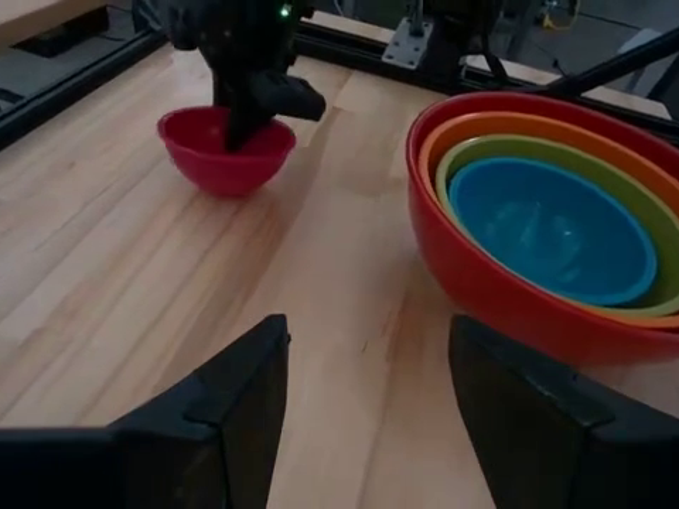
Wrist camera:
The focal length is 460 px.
(1) distance from the point at (x=468, y=293) to the blue bowl at (x=545, y=225), in inches? No need to be exact.
Solution: 6
(2) I'd like the distance from the camera to the point at (x=589, y=137). Measure in inches. No need to be exact.
Solution: 15
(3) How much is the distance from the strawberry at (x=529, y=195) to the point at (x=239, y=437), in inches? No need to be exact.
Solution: not in frame
(4) Give a pixel on the small magenta bowl, and its distance along the optical axis in inches.
Solution: (x=224, y=160), 14 inches
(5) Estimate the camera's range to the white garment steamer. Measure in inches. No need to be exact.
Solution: white garment steamer not visible
